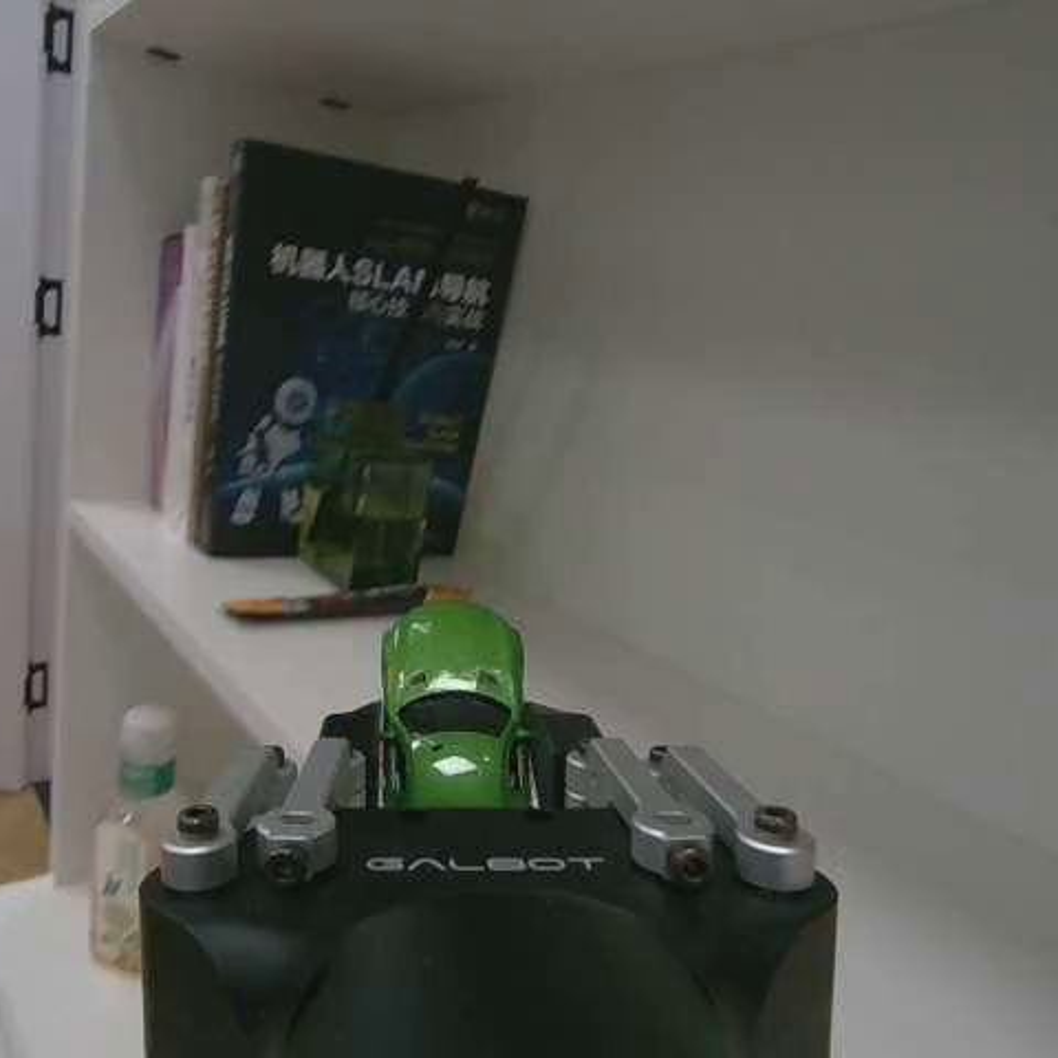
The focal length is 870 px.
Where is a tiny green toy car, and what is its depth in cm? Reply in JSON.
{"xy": [455, 739], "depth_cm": 20.2}
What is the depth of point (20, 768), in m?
2.152
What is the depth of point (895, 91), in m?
0.377
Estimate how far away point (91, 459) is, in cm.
65.9
